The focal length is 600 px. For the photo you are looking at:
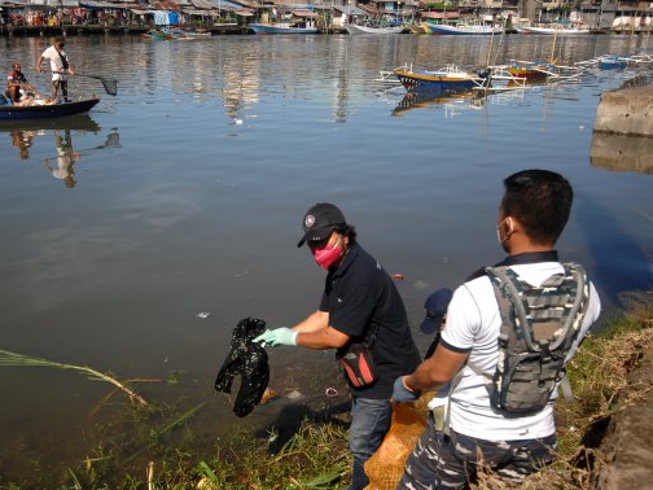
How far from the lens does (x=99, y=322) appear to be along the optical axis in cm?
648

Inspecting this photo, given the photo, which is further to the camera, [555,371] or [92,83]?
[92,83]

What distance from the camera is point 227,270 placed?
7.99 m

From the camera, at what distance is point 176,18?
78983mm

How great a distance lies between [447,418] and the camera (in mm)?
2582

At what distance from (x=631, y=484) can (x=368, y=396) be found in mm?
1260

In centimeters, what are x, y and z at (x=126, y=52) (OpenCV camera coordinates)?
(-1606, -1540, 4708)

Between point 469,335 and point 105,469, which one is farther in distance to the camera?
point 105,469

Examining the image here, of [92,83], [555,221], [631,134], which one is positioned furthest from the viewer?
[92,83]

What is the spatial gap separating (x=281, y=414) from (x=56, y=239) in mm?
5410

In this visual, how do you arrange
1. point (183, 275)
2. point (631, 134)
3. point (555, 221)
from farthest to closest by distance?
point (631, 134) > point (183, 275) > point (555, 221)

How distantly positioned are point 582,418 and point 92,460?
11.7 feet

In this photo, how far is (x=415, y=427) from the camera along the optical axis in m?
3.30

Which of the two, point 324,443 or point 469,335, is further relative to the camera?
point 324,443

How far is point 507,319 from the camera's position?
89.7 inches

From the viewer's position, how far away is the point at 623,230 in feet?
33.4

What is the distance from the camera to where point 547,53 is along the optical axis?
6014 cm

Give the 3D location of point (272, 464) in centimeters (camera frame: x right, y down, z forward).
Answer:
(-40, 161, 431)

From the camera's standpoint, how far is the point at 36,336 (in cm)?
611

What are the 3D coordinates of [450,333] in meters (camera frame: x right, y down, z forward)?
(0.47, 0.34, 2.35)

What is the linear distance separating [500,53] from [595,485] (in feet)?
203

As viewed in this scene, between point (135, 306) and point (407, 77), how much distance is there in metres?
21.1

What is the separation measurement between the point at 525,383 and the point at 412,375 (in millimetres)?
520
